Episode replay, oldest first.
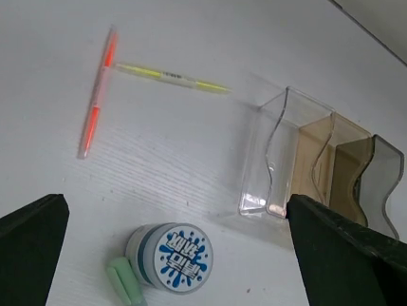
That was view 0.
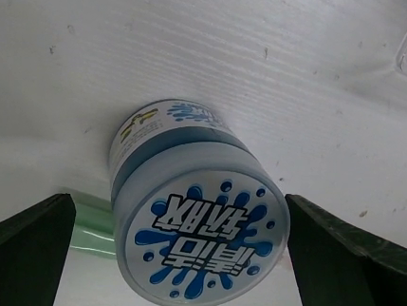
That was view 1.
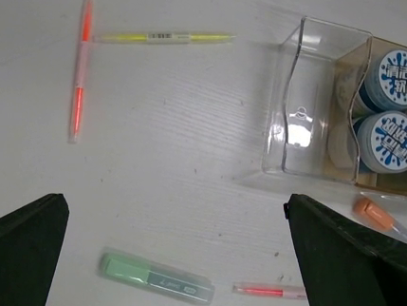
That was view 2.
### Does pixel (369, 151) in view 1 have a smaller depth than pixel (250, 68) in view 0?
yes

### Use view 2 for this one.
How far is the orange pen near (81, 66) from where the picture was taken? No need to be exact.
370 mm

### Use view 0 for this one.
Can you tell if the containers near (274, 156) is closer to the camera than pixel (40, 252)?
no

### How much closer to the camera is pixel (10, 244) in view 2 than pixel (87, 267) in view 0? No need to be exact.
251 mm

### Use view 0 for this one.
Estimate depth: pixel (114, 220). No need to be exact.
375 mm

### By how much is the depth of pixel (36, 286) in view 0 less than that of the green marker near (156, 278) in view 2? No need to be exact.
257 mm

